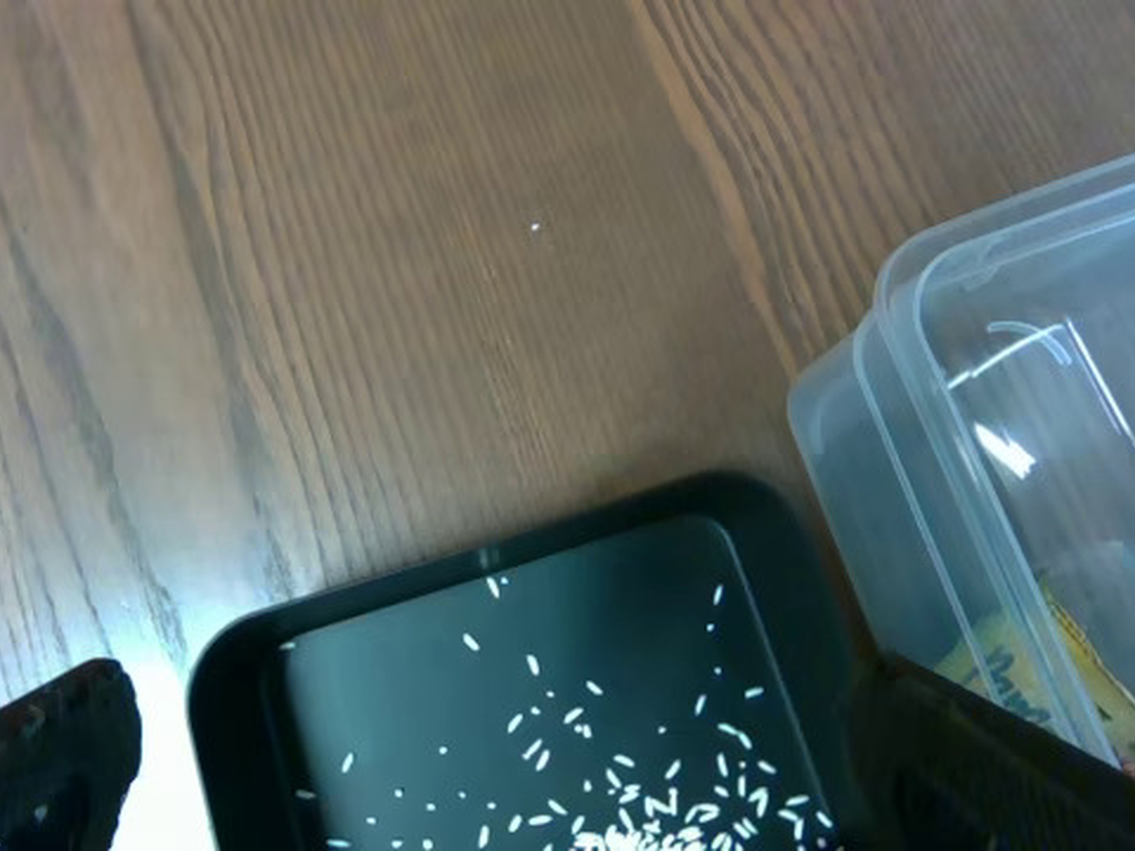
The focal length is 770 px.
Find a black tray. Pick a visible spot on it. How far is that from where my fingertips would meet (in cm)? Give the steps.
Where the fingertips would meet: pixel (478, 700), depth ≈ 9.5 cm
Black tray: pixel (346, 674), depth ≈ 25.7 cm
Ahead = object depth − fingertip depth = 25.7 − 9.5 = 16.2 cm
Right of the fingertips ≈ -4.6 cm
Down from the fingertips ≈ 4.9 cm
Distance = √(ahead² + right² + down²) = √(16.2² + (-4.6)² + 4.9²) = 17.5 cm
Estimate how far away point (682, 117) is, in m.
0.297
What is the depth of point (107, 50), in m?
0.303
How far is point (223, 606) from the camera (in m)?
0.264
